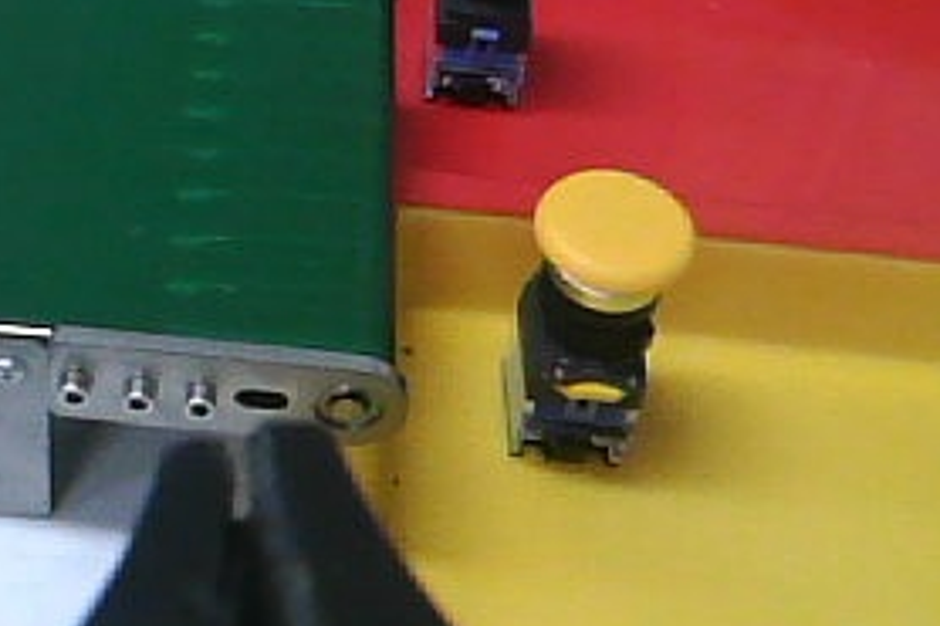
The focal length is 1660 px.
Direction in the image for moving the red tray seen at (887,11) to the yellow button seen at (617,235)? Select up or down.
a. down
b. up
a
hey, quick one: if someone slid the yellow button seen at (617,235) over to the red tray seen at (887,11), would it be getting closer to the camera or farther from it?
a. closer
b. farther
b
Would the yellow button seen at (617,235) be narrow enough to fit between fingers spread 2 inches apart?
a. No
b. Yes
b
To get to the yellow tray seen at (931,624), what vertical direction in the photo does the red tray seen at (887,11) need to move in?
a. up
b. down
b
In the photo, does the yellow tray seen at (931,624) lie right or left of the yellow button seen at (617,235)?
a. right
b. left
a
